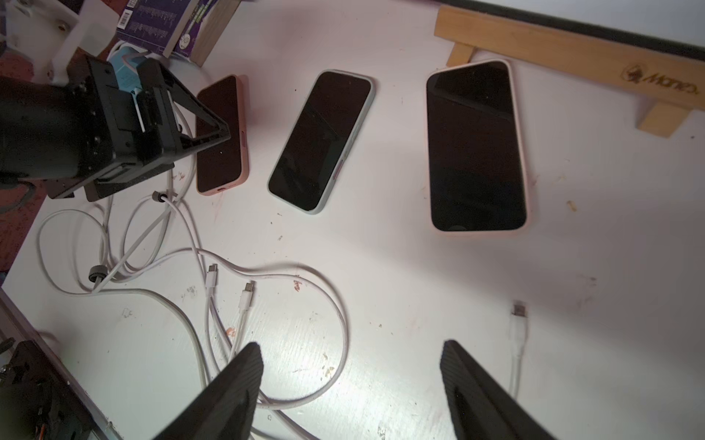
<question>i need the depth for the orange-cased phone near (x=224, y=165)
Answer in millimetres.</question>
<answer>Around 311 mm.</answer>
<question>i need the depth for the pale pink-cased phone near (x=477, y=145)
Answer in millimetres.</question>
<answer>Around 216 mm.</answer>
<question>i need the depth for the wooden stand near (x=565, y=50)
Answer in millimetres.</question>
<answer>Around 167 mm.</answer>
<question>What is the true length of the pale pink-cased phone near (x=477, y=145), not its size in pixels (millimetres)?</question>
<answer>Around 152 mm.</answer>
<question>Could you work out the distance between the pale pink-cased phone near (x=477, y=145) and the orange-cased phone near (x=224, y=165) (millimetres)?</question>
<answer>Around 284 mm.</answer>
